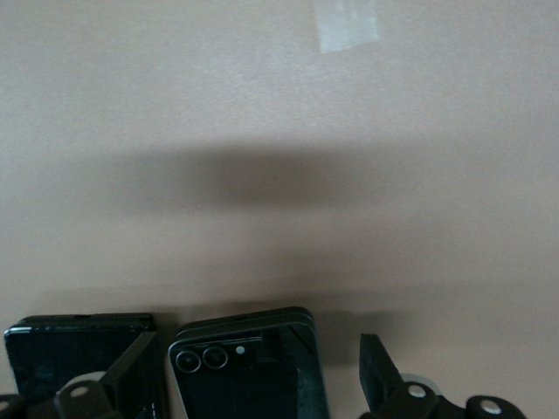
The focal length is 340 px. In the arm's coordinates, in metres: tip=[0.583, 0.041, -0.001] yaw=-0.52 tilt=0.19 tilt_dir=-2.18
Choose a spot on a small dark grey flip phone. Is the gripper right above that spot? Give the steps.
Small dark grey flip phone: pixel (249, 371)
Going straight down, the gripper lands at: (261, 341)
Offset right in the picture ≈ -0.005 m
Offset up in the picture ≈ -0.011 m
Picture right, in the arm's axes = (cos(yaw), sin(yaw)) = (cos(-0.52), sin(-0.52)) = (0.868, -0.497)
Picture up, in the arm's axes = (-sin(yaw), cos(yaw)) = (0.497, 0.868)
Move = offset right * picture right + offset up * picture up = -0.005 * (0.868, -0.497) + (-0.011) * (0.497, 0.868) = (-0.010, -0.007) m
Goal = tip + move = (0.583, 0.041) + (-0.010, -0.007) = (0.573, 0.034) m
Length of the move = sqrt((-0.010)^2 + (-0.007)^2) = 0.012 m
Lined up (within 0.02 m)? 0.012 < 0.02, so yes
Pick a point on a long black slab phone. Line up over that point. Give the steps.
Long black slab phone: pixel (83, 358)
Going straight down, the gripper lands at: (261, 341)
Offset right in the picture ≈ -0.089 m
Offset up in the picture ≈ -0.008 m
Picture right, in the arm's axes = (cos(yaw), sin(yaw)) = (cos(-0.52), sin(-0.52)) = (0.868, -0.497)
Picture up, in the arm's axes = (-sin(yaw), cos(yaw)) = (0.497, 0.868)
Move = offset right * picture right + offset up * picture up = -0.089 * (0.868, -0.497) + (-0.008) * (0.497, 0.868) = (-0.081, 0.037) m
Goal = tip + move = (0.583, 0.041) + (-0.081, 0.037) = (0.502, 0.078) m
Length of the move = sqrt((-0.081)^2 + 0.037^2) = 0.089 m
Lined up before moving (within 0.02 m)? 0.089 >= 0.02, so no
